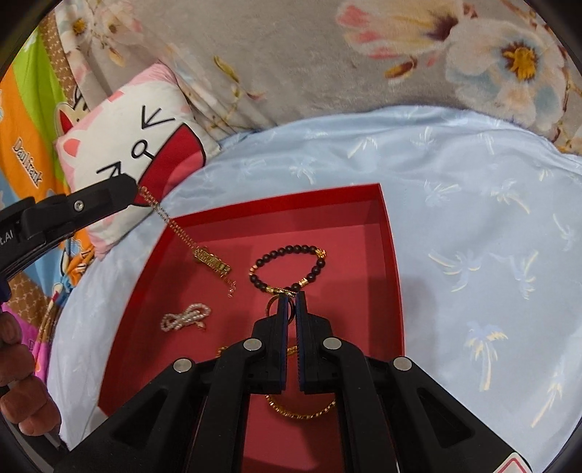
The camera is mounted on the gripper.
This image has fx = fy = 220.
<question>closer one? the surface at (351, 109) / the surface at (471, 214)
Answer in a sentence.</question>
<answer>In the comparison between the surface at (351, 109) and the surface at (471, 214), the closer to the camera is the surface at (471, 214).</answer>
<question>The surface at (143, 310) or the surface at (410, 158), which one's closer? Answer in a sentence.</question>
<answer>Of the surface at (410, 158) and the surface at (143, 310), the camera is closer to the surface at (143, 310).</answer>
<question>What's the extra depth of the surface at (285, 227) beyond the surface at (465, 336) (millimeters)? Answer in a sentence.</question>
<answer>Along the optical axis, the surface at (285, 227) is offset behind the surface at (465, 336) by 113 millimetres.</answer>
<question>What's the 3D distance the surface at (471, 214) to the surface at (465, 336) (millimeters)? Reply in plain English.</question>
<answer>Straight-line distance, the surface at (471, 214) to the surface at (465, 336): 121 millimetres.</answer>
<question>what depth is the surface at (189, 119) at
Use millimeters. Answer in a sentence.</question>
<answer>The range from the camera to the surface at (189, 119) is 385 millimetres.</answer>
<question>How far is the surface at (189, 119) away from the surface at (410, 158) (millimeters)? Answer in a sentence.</question>
<answer>The distance separating the surface at (189, 119) and the surface at (410, 158) is roughly 422 millimetres.</answer>
